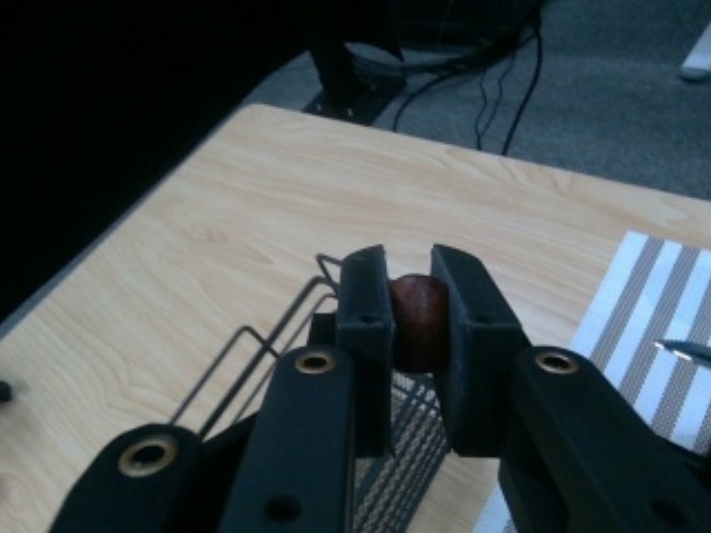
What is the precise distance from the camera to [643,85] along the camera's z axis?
1282 mm

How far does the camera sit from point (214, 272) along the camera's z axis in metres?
0.48

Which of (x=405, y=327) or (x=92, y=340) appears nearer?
(x=405, y=327)

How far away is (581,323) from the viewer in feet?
1.09

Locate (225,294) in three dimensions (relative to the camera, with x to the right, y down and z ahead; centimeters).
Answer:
(-12.2, 2.6, 45.4)

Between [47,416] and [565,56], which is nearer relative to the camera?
[47,416]

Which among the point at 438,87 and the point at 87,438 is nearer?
the point at 87,438

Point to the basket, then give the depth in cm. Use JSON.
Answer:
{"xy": [401, 467], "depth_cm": 31.0}

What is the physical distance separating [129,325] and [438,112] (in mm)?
1239

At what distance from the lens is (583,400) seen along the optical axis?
62 millimetres

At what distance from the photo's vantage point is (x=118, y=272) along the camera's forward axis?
52.4 centimetres

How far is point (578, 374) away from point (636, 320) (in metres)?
0.30

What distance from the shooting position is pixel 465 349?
3.08 inches

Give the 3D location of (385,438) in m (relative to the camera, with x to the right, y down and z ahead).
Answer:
(0.005, 0.029, 0.081)

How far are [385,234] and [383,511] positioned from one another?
0.755 feet

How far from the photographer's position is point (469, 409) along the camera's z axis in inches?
3.17

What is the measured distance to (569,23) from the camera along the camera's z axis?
1.55 m

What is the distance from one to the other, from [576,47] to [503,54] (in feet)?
0.71
